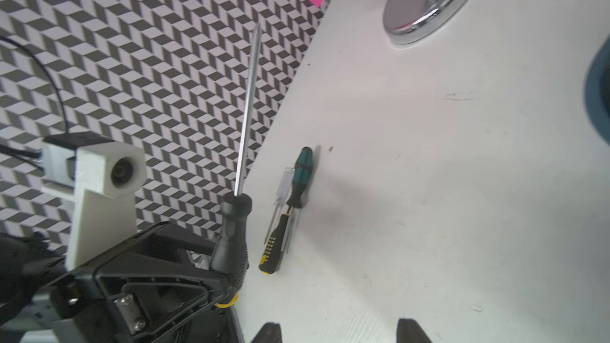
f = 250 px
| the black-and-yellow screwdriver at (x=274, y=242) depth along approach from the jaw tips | 234 millimeters |
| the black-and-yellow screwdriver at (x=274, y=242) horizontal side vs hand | Left |
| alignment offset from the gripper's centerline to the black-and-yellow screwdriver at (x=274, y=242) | 74 millimeters left and 148 millimeters down |
